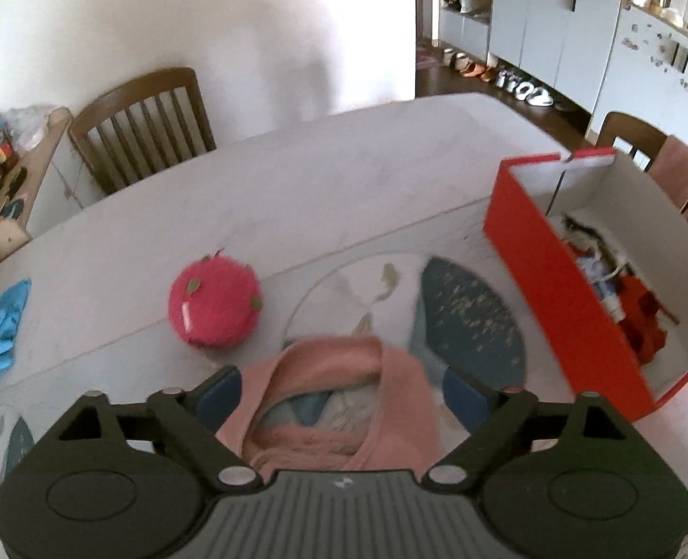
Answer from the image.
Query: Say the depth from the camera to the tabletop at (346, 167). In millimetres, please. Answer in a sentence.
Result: The camera sees the tabletop at (346, 167) at a depth of 510 millimetres.
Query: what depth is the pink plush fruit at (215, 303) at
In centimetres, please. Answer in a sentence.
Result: Measured from the camera, the pink plush fruit at (215, 303) is 31 centimetres away.
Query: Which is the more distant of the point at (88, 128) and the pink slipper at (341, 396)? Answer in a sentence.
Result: Between the point at (88, 128) and the pink slipper at (341, 396), the greater distance from the camera belongs to the point at (88, 128).
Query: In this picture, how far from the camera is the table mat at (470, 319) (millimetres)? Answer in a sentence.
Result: From the lens, the table mat at (470, 319) is about 356 millimetres away.
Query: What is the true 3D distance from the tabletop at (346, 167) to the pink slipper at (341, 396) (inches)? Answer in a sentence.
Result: The Euclidean distance from the tabletop at (346, 167) to the pink slipper at (341, 396) measures 13 inches.
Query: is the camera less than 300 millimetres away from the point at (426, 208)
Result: No
